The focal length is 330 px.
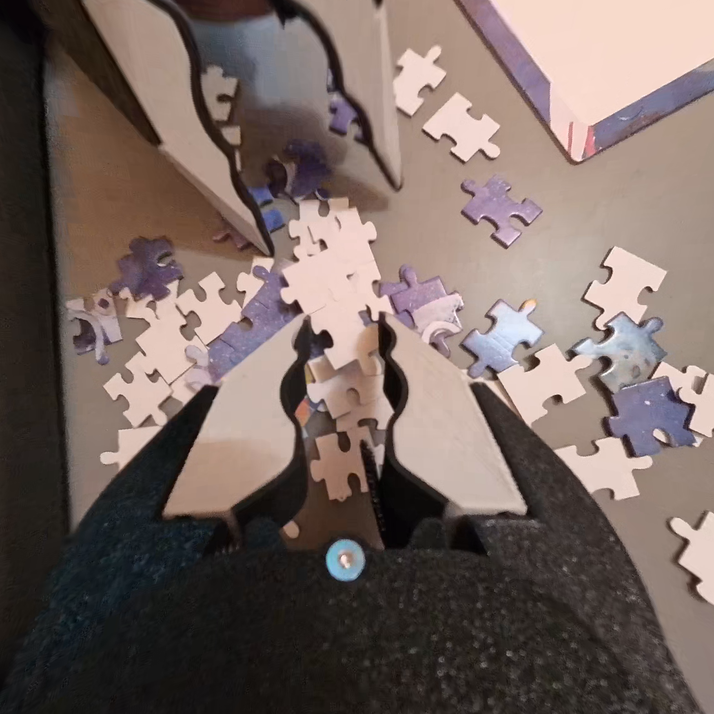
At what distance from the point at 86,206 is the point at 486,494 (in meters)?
0.246

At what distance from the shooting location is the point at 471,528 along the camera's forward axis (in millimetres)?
62

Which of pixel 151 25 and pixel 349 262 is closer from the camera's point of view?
pixel 151 25

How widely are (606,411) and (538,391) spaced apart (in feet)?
0.109

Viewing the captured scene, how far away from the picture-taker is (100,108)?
19.1cm

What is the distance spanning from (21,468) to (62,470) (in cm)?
1.6

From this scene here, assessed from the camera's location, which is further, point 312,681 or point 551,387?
point 551,387

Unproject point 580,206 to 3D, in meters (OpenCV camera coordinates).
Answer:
(0.114, -0.077, 0.169)

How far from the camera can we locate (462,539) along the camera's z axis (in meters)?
0.065

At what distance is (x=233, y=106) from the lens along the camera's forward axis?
186 millimetres

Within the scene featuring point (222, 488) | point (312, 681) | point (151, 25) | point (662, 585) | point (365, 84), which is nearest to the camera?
point (312, 681)

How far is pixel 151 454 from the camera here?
2.87 inches

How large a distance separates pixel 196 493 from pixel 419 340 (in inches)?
3.15

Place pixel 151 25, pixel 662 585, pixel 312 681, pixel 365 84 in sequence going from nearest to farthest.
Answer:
1. pixel 312 681
2. pixel 151 25
3. pixel 365 84
4. pixel 662 585

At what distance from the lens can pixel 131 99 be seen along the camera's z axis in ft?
0.373

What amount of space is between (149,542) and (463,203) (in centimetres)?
18.7

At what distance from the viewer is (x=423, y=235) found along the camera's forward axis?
0.567ft

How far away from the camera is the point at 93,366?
0.577 ft

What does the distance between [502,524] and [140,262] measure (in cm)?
20.6

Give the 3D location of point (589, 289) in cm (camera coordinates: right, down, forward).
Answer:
(11.4, -3.4, 16.3)

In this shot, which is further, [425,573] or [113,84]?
[113,84]

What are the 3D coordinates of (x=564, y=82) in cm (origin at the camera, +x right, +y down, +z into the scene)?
(11.1, -14.7, 17.4)

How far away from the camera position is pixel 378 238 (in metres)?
0.174
